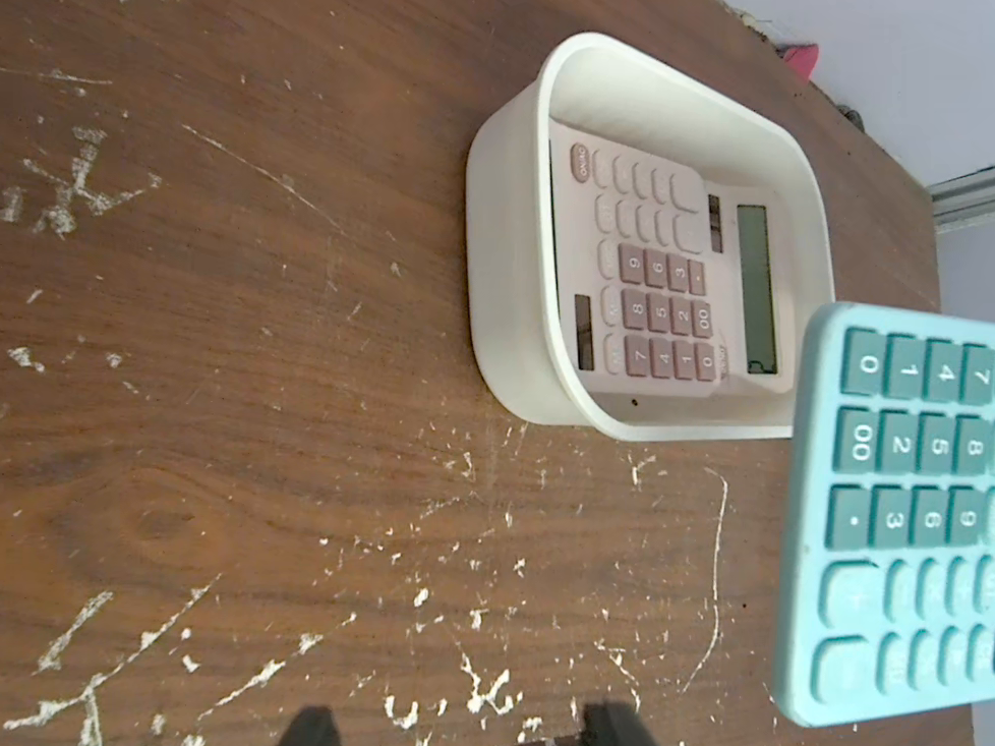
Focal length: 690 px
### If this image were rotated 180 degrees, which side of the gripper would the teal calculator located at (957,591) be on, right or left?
Left.

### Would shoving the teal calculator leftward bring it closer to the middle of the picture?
Yes.

